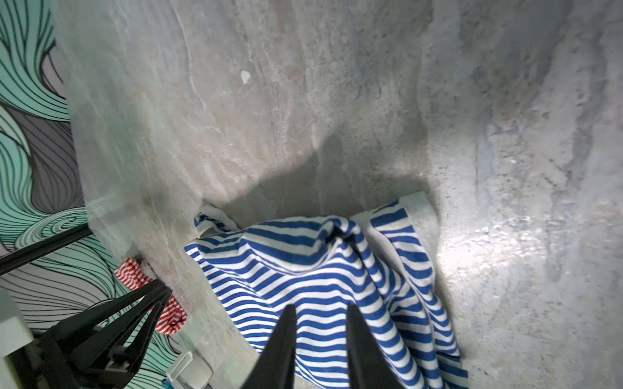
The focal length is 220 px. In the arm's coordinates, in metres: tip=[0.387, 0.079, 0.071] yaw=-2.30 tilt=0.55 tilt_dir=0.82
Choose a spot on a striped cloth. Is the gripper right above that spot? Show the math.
Striped cloth: at (332, 277)
Where the gripper would land: (347, 267)
Gap right in the image ~ -0.012 m
Gap up in the image ~ -0.021 m
Image right, in the arm's axes = (cos(yaw), sin(yaw)) = (cos(-2.30), sin(-2.30)) = (-0.666, -0.746)
Image up, in the arm's axes = (-sin(yaw), cos(yaw)) = (0.746, -0.666)
Move = gap right * image right + gap up * image up = -0.012 * (-0.666, -0.746) + (-0.021) * (0.746, -0.666) = (-0.008, 0.023) m
New position = tip + move = (0.387, 0.079) + (-0.008, 0.023) = (0.379, 0.102) m
Distance to move = sqrt((-0.008)**2 + 0.023**2) = 0.024 m
Lined up (within 0.02 m)? 0.024 >= 0.02, so no
